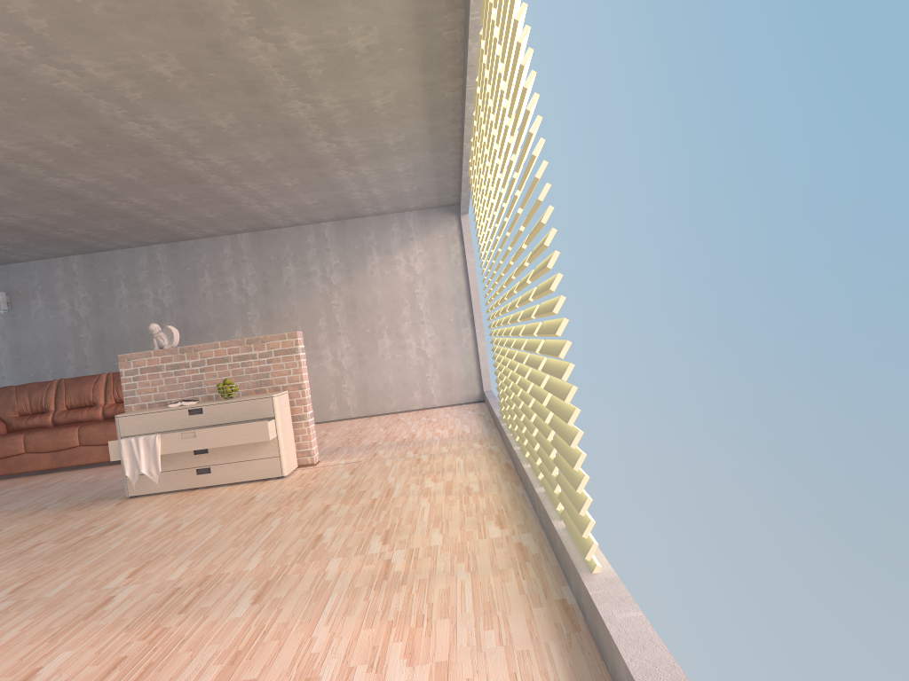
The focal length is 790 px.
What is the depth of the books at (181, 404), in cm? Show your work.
Opposite edges: (167, 405), (198, 401)
Actual size ≈ 22.9 cm
Apparent size = sqrt((198 - 167)^2 + (405 - 401)^2) = 31 px
Depth = focal length * actual size / apparent size = 790 * 22.9 / 31 = 583.6 cm
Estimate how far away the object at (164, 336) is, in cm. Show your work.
Opposite edges: (149, 331), (178, 331)
Actual size ≈ 23.0 cm
Apparent size = 178 - 149 = 29 px
Depth = focal length * actual size / apparent size = 790 * 23.0 / 29 = 626.6 cm
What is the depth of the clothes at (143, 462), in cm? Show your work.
Opposite edges: (133, 436), (133, 486)
Actual size ≈ 34.7 cm
Apparent size = 486 - 436 = 50 px
Depth = focal length * actual size / apparent size = 790 * 34.7 / 50 = 548.3 cm
